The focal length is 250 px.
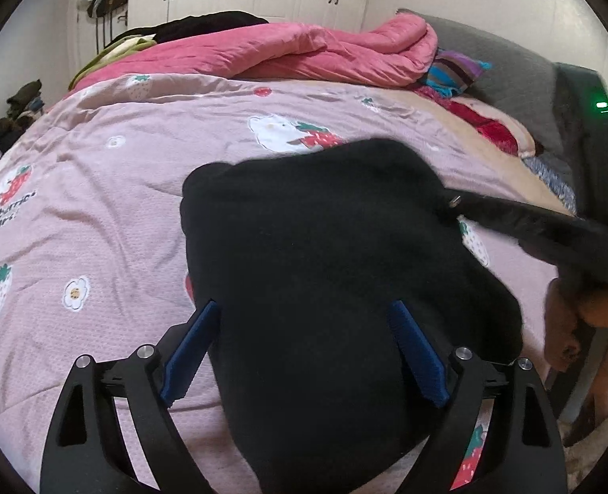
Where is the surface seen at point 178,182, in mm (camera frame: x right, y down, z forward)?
(-142, -71, 244)

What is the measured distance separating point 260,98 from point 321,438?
1.829 feet

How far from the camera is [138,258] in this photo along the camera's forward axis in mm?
181

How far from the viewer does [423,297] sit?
134 millimetres

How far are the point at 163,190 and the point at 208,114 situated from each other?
220 millimetres

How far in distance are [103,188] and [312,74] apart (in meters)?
0.76

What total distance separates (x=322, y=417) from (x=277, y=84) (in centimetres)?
67.2

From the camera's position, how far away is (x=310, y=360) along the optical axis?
0.354 feet

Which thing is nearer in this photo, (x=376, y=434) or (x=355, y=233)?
(x=376, y=434)

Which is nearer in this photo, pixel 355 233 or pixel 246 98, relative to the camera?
pixel 355 233

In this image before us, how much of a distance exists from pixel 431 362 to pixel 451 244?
0.11 metres

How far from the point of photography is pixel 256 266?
0.449 feet

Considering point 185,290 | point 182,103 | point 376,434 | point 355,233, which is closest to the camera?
point 376,434

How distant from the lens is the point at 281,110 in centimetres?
41.7

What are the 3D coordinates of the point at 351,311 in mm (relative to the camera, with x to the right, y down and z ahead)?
(25, 34, 124)

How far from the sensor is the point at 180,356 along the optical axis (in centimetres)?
7.1

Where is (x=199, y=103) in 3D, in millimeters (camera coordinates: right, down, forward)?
(-208, -284, 396)

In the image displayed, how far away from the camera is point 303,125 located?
1.251ft

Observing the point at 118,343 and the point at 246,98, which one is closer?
the point at 118,343

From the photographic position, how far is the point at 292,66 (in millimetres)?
653

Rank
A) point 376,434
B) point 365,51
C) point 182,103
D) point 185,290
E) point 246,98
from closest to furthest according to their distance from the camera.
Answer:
point 376,434 → point 185,290 → point 182,103 → point 246,98 → point 365,51

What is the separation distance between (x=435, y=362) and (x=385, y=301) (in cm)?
6.3

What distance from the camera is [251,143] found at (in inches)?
12.68
